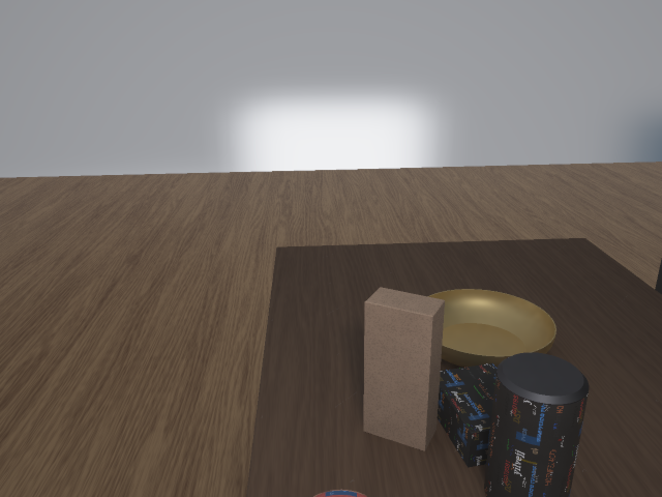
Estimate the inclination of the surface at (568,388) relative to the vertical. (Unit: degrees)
89
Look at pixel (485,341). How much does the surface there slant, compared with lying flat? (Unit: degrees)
0
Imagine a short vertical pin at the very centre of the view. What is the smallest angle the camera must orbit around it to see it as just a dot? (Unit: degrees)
69
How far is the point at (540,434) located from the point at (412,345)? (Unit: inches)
5
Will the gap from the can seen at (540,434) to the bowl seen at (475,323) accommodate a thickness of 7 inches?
no
